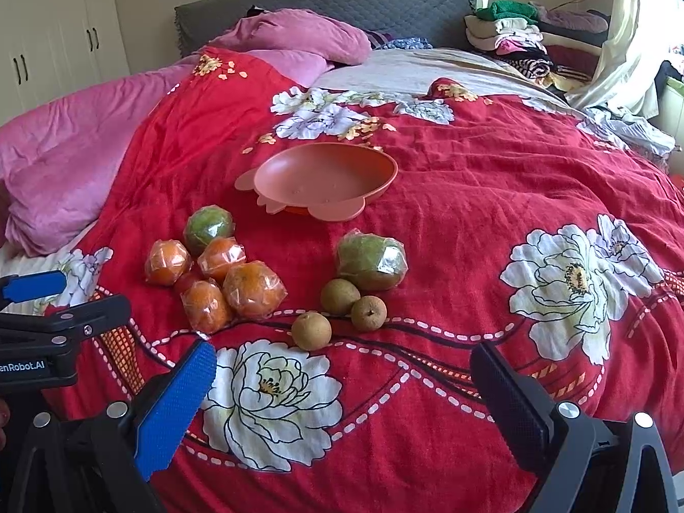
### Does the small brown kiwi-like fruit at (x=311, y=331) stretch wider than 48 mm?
no

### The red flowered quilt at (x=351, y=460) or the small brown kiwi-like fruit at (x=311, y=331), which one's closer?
red flowered quilt

